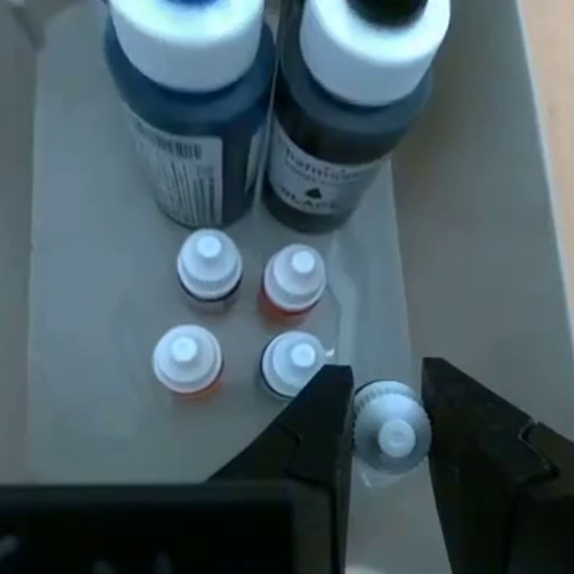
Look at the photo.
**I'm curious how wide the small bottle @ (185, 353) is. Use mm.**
17mm

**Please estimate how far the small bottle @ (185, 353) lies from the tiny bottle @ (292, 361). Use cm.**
3cm

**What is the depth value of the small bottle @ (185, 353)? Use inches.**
5in

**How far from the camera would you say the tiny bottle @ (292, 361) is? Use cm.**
14cm

